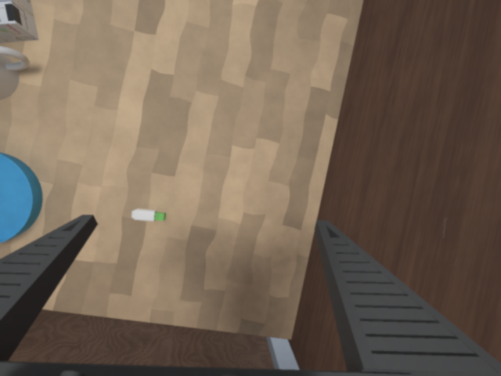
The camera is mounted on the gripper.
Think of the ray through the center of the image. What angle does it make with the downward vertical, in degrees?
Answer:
7
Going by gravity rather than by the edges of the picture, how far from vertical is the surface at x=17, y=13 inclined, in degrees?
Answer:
1
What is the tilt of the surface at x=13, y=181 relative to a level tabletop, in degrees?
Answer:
0
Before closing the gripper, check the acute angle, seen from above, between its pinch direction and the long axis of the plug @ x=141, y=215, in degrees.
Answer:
5
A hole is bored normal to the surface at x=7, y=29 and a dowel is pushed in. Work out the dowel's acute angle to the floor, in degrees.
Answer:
0
